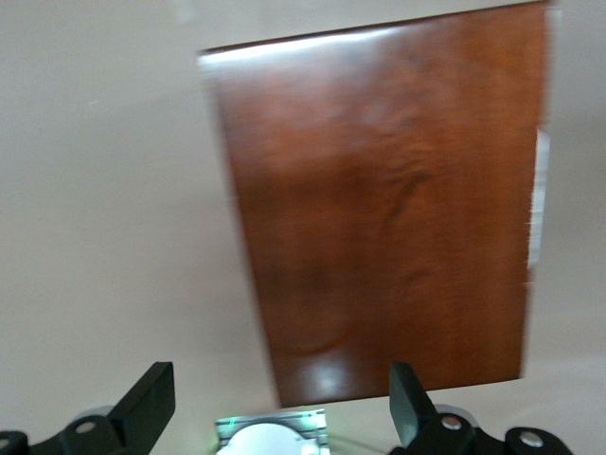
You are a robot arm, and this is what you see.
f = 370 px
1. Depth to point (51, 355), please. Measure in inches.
23.9
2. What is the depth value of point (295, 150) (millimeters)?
292
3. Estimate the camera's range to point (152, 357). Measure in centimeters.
61.1
